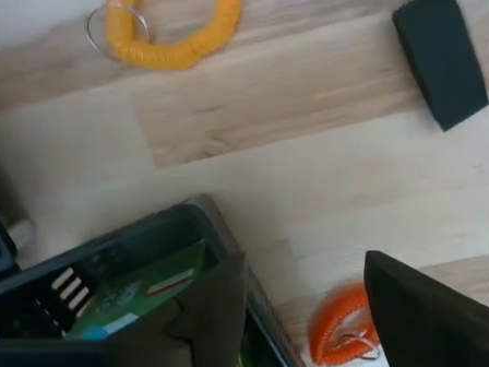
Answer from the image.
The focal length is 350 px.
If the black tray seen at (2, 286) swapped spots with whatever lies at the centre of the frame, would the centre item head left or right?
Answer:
Left.
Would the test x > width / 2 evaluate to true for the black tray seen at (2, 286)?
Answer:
No.
